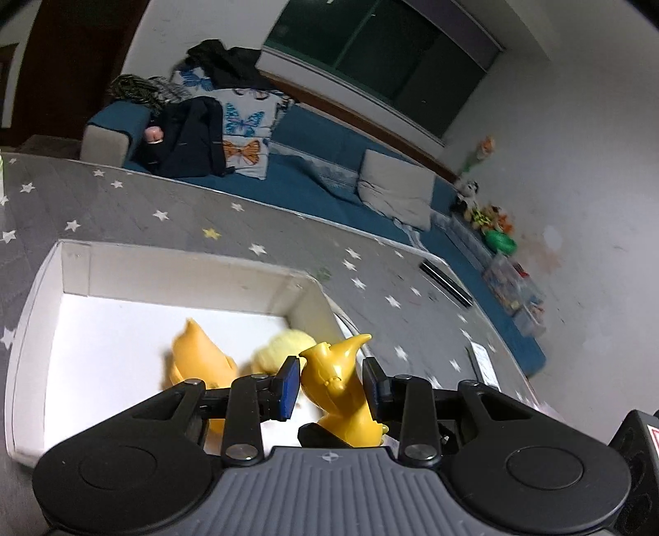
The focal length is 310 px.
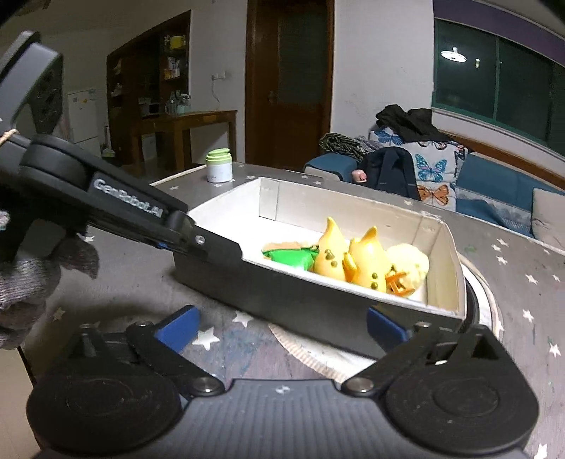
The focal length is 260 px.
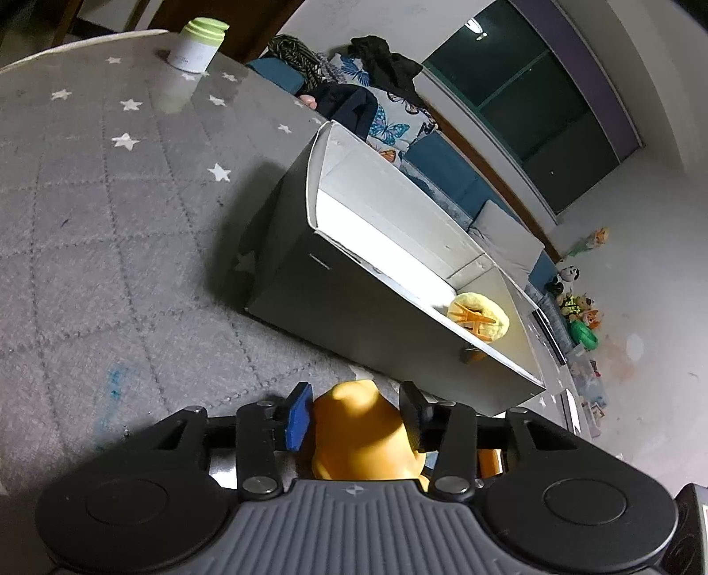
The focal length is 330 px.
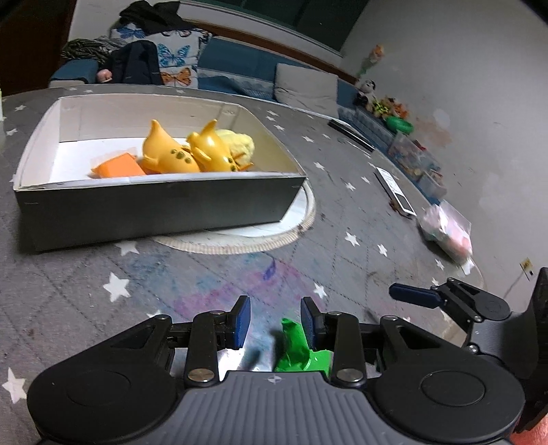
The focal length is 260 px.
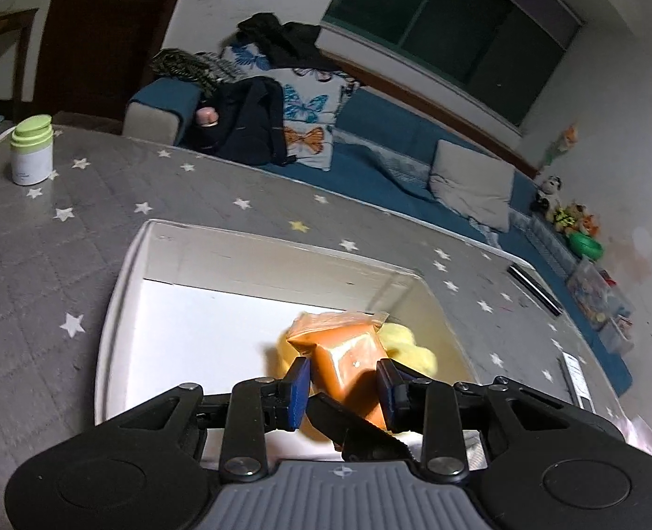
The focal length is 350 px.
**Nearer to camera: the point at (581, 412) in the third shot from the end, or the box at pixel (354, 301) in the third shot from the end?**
the box at pixel (354, 301) in the third shot from the end

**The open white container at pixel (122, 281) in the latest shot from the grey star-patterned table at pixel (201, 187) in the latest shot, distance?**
282 mm

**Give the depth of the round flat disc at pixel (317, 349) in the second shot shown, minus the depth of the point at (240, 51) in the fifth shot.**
-1142 mm

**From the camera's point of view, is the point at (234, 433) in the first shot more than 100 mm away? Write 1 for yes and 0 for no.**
0

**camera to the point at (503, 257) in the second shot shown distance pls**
352 mm

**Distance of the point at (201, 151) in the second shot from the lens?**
2780 mm

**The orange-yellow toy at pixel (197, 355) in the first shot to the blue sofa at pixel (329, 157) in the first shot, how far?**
1878 mm

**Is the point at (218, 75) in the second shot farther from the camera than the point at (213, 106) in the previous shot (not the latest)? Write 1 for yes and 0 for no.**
1

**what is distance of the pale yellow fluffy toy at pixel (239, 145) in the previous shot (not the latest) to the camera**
281 mm

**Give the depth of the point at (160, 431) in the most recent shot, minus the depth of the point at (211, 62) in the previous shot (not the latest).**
-1416 mm

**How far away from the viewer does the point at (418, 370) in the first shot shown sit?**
434 mm

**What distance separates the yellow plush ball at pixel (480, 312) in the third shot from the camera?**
313 mm

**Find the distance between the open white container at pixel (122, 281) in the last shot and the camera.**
204 mm

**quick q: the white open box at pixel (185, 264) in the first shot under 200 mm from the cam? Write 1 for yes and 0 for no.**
0

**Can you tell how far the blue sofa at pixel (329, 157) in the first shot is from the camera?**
1863 mm

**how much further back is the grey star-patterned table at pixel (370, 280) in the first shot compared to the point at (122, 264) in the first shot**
318 mm

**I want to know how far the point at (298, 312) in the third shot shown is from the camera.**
183 mm

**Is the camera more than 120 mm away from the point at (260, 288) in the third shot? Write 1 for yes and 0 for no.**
1

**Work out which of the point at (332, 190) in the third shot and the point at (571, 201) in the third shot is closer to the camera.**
the point at (332, 190) in the third shot

